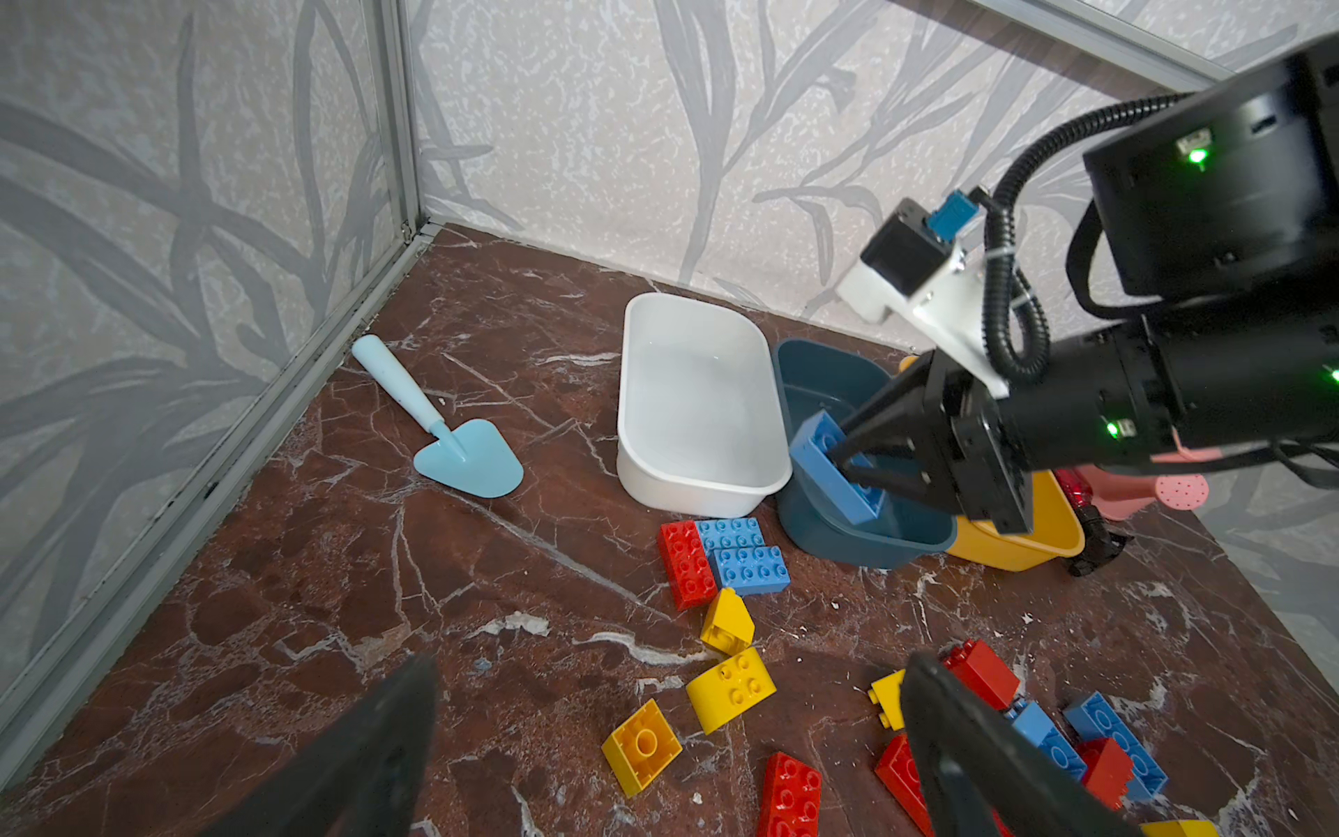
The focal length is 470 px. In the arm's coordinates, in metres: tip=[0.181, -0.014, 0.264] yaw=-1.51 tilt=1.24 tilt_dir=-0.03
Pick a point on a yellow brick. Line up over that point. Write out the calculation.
Yellow brick: pixel (644, 745)
Spot straight below the gripper: (540, 828)
Gap right in the picture ≈ 0.053 m
Gap up in the picture ≈ 0.036 m
Picture right, in the arm's axes = (cos(yaw), sin(yaw)) = (cos(-1.51), sin(-1.51)) = (0.061, -0.998)
Picture up, in the arm's axes = (-sin(yaw), cos(yaw)) = (0.998, 0.061)
Move = gap right · picture right + gap up · picture up = 0.053 · (0.061, -0.998) + 0.036 · (0.998, 0.061) = (0.039, -0.051) m
New position = tip + move = (0.181, -0.014) + (0.039, -0.051) = (0.220, -0.065) m
Length of the move = √(0.039² + (-0.051)²) = 0.064 m
Lined up before moving (within 0.02 m)? 0.064 ≥ 0.02, so no
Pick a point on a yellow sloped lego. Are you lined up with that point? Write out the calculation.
Yellow sloped lego: pixel (727, 632)
Spot straight below the gripper: (540, 828)
Gap right in the picture ≈ 0.115 m
Gap up in the picture ≈ 0.104 m
Picture right, in the arm's axes = (cos(yaw), sin(yaw)) = (cos(-1.51), sin(-1.51)) = (0.061, -0.998)
Picture up, in the arm's axes = (-sin(yaw), cos(yaw)) = (0.998, 0.061)
Move = gap right · picture right + gap up · picture up = 0.115 · (0.061, -0.998) + 0.104 · (0.998, 0.061) = (0.111, -0.108) m
New position = tip + move = (0.181, -0.014) + (0.111, -0.108) = (0.292, -0.122) m
Length of the move = √(0.111² + (-0.108)²) = 0.155 m
Lined up (within 0.02 m)? 0.155 ≥ 0.02, so no
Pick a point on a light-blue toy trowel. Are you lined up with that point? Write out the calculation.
Light-blue toy trowel: pixel (471, 460)
Spot straight below the gripper: (540, 828)
Gap right in the picture ≈ -0.100 m
Gap up in the picture ≈ 0.230 m
Picture right, in the arm's axes = (cos(yaw), sin(yaw)) = (cos(-1.51), sin(-1.51)) = (0.061, -0.998)
Picture up, in the arm's axes = (-sin(yaw), cos(yaw)) = (0.998, 0.061)
Move = gap right · picture right + gap up · picture up = -0.100 · (0.061, -0.998) + 0.230 · (0.998, 0.061) = (0.223, 0.114) m
New position = tip + move = (0.181, -0.014) + (0.223, 0.114) = (0.404, 0.100) m
Length of the move = √(0.223² + 0.114²) = 0.250 m
Lined up (within 0.02 m)? 0.250 ≥ 0.02, so no
